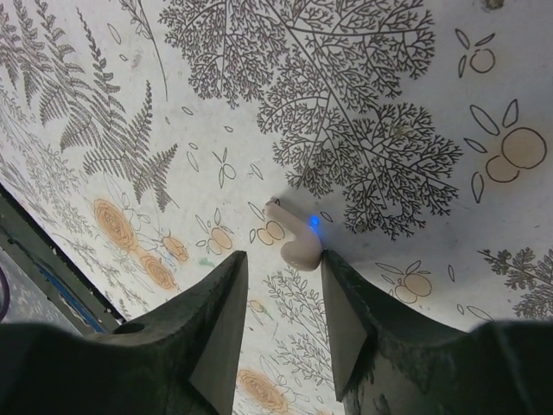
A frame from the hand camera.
camera depth of the point at (209, 214) (cm):
18.1
depth diff the point at (322, 228) - the point at (539, 297) (cm):
3.5
estimated depth of the point at (329, 174) (cm):
13.0
distance from the cream earbud @ (300, 245) to the point at (209, 214) (cm):
5.2
viewer distance to the cream earbud @ (300, 245) (cm):
15.4
